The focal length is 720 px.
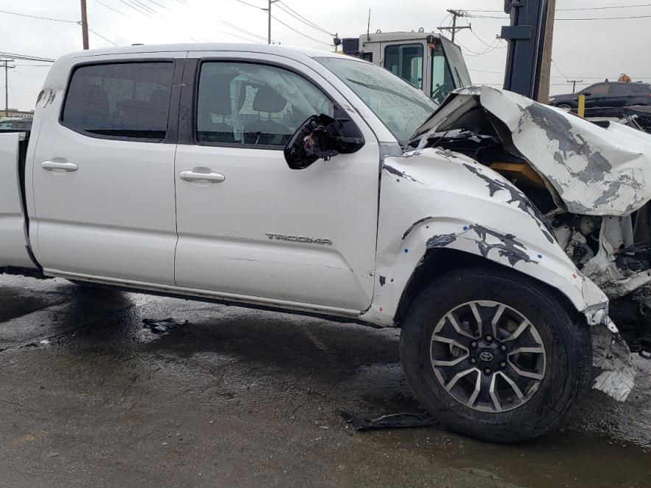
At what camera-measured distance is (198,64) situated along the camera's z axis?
440cm

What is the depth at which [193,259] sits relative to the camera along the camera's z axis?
4245 mm

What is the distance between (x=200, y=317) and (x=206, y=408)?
2034mm

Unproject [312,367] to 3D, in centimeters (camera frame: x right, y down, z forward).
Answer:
(-9, 83, 479)

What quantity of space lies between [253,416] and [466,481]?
1.23 metres

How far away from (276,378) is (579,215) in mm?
2054

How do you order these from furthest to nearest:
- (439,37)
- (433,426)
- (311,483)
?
(439,37)
(433,426)
(311,483)

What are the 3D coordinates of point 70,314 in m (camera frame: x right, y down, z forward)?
(-2.19, 0.60, 6.04)

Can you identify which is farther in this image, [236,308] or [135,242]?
[236,308]

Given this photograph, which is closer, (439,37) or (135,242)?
(135,242)

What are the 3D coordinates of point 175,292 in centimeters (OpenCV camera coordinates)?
(-94, 30, 443)

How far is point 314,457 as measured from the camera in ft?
11.4

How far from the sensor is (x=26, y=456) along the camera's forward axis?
3397 millimetres

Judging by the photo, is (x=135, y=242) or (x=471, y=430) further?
(x=135, y=242)

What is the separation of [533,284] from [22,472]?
8.40 ft

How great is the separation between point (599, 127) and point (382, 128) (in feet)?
3.72

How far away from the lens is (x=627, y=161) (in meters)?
3.59

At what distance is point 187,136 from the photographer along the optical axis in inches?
168

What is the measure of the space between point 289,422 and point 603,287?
1.75m

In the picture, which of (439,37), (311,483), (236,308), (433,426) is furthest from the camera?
(439,37)

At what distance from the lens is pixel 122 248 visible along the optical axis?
4.43 meters

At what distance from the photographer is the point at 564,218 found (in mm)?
3750

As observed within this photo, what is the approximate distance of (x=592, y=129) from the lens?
148 inches
